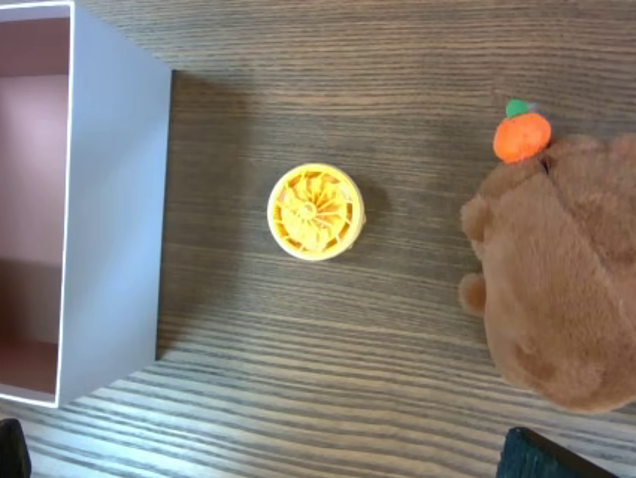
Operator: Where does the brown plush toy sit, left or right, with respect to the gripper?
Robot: Right.
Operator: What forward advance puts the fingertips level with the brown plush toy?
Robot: Around 2.9 inches.
